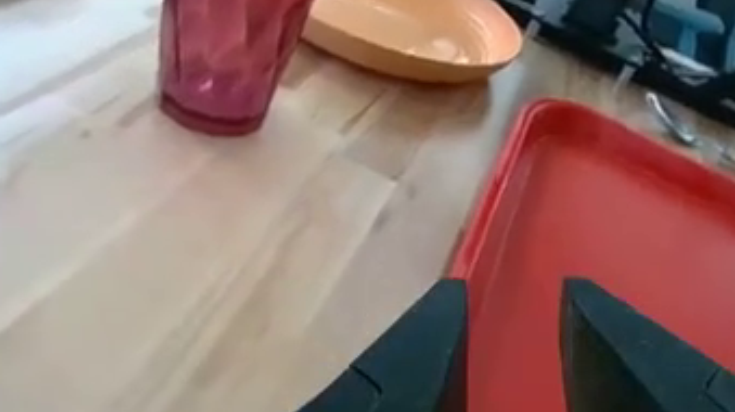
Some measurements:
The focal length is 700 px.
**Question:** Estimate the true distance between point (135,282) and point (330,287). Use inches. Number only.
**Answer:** 3.3

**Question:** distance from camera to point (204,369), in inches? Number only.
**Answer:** 11.0

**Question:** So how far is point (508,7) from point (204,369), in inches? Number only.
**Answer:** 22.3

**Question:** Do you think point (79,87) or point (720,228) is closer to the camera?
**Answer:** point (79,87)

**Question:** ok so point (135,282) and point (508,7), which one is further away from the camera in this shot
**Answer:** point (508,7)

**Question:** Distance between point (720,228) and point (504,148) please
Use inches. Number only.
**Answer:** 7.7

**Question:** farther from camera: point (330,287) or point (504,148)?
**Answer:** point (504,148)

